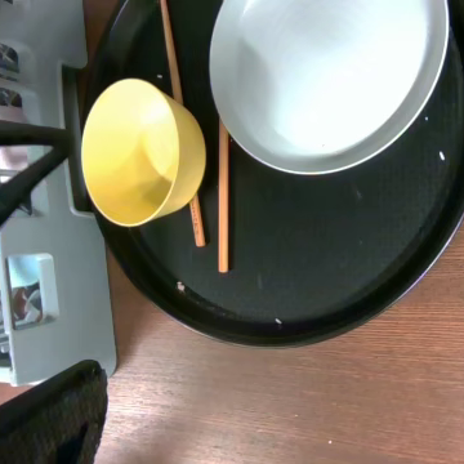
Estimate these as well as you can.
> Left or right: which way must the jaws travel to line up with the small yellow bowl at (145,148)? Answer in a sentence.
The lateral correction needed for the small yellow bowl is to the left.
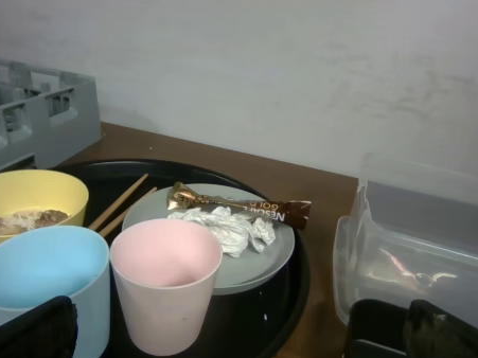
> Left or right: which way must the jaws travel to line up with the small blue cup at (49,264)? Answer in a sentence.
The lateral correction needed for the small blue cup at (49,264) is to the left.
